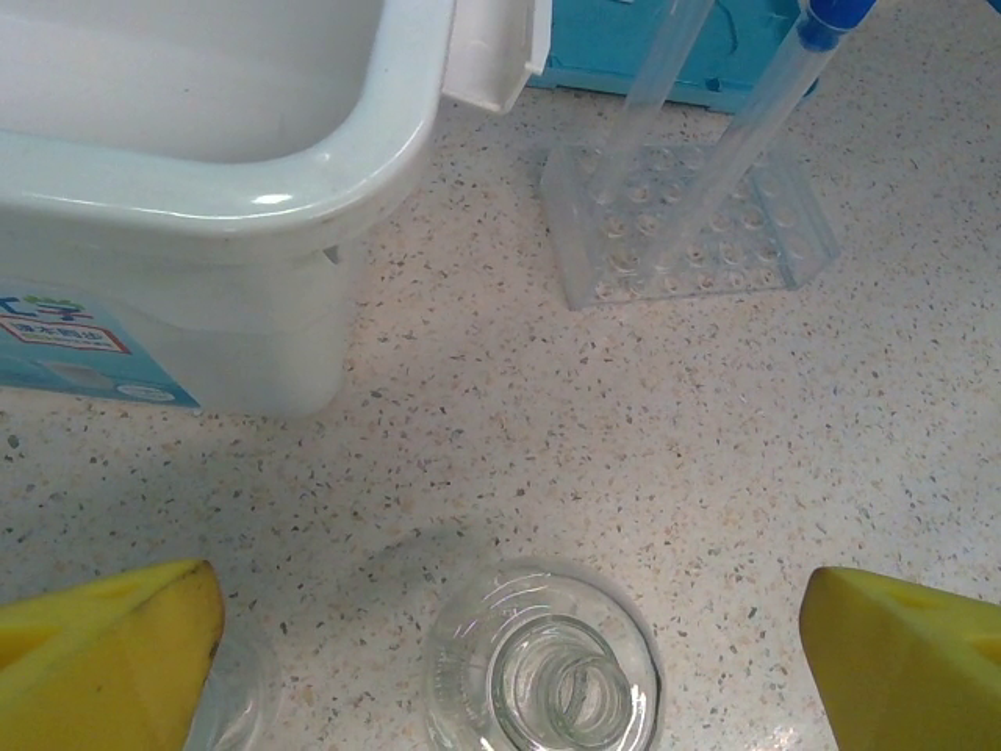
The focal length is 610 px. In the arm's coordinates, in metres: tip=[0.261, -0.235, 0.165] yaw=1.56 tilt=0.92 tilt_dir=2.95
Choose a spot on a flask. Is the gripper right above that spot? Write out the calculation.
Flask: pixel (543, 676)
Where the gripper would land: (421, 630)
Error right in the image ≈ 0.027 m
Error up in the image ≈ -0.013 m
Image right, in the arm's axes = (cos(yaw), sin(yaw)) = (cos(1.56), sin(1.56)) = (0.011, 1.000)
Image up, in the arm's axes = (-sin(yaw), cos(yaw)) = (-1.000, 0.011)
Move = error right × image right + error up × image up = 0.027 × (0.011, 1.000) + (-0.013) × (-1.000, 0.011) = (0.013, 0.027) m
Goal = tip + move = (0.261, -0.235) + (0.013, 0.027) = (0.274, -0.208) m
Distance to move = √(0.013² + 0.027²) = 0.030 m
Lined up (within 0.02 m)? 0.030 ≥ 0.02, so no
